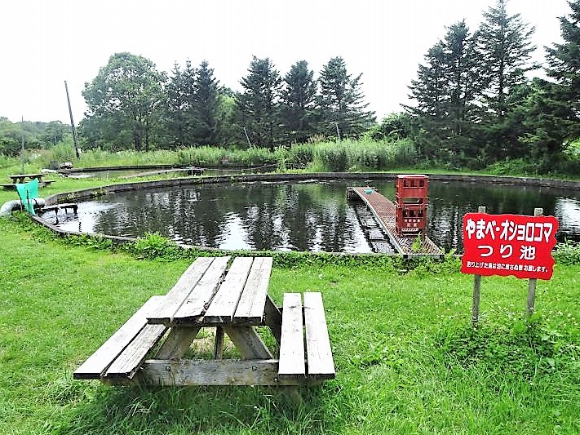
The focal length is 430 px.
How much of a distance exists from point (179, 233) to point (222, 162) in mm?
16373

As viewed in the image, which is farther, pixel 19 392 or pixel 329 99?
pixel 329 99

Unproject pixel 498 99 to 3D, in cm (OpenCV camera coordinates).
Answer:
(1028, -582, 2074)

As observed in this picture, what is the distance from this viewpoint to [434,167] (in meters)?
21.0

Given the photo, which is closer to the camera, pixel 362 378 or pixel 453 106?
pixel 362 378

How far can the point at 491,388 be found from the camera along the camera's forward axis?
2.22 m

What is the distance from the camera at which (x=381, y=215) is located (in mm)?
8703

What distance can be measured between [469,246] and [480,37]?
2189 cm

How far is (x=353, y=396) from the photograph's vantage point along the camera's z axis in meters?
2.17

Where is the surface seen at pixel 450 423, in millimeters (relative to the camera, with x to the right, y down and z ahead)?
(740, 947, 1947)

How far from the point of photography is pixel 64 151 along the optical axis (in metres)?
22.8

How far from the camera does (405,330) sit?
9.80 feet

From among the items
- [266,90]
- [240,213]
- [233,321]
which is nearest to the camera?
[233,321]

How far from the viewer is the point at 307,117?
2999 cm

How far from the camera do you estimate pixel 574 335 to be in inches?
101

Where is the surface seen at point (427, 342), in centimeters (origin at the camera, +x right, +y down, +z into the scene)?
(89, 80, 272)

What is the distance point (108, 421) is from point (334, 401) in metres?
1.08

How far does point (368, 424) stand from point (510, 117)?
20.4 m

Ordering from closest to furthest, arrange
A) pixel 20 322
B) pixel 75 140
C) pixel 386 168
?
1. pixel 20 322
2. pixel 386 168
3. pixel 75 140

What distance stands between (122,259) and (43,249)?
4.13 ft

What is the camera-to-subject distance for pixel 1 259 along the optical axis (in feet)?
17.0

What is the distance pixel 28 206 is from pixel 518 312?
8538 millimetres
